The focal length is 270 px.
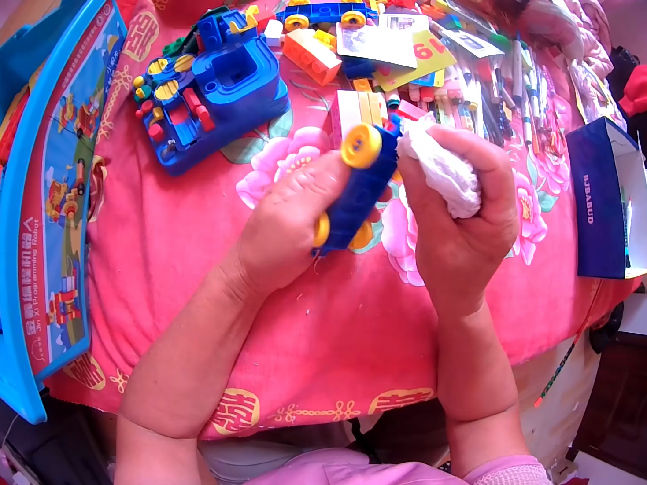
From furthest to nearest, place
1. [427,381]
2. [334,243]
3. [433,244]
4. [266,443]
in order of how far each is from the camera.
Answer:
[266,443] > [427,381] > [334,243] > [433,244]

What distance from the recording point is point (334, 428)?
2.028 feet

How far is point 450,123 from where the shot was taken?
0.25 m

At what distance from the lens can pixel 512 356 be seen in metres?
0.26

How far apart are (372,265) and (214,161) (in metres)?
0.17

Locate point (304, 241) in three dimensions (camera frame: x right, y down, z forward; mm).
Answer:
(-11, -1, 164)

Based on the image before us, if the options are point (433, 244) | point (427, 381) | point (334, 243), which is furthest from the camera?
point (427, 381)

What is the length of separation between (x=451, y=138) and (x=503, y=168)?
0.03 m

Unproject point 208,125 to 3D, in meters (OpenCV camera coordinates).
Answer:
(-0.098, -0.099, 0.199)

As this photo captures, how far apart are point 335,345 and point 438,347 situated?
0.341 feet

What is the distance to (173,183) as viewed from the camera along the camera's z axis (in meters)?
0.22

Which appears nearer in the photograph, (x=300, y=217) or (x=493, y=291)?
(x=300, y=217)

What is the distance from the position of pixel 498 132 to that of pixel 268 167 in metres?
0.26

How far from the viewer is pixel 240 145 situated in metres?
0.23

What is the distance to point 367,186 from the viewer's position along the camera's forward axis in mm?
176

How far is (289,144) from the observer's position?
236mm

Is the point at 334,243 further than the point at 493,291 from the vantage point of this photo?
No

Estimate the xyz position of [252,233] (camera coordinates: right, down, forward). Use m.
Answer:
(-0.044, -0.005, 0.164)

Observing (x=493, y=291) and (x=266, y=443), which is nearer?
(x=493, y=291)

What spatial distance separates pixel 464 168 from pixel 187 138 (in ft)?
0.69

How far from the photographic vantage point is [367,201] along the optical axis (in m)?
0.18

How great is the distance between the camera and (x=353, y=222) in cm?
19.6

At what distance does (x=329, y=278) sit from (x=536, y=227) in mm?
280
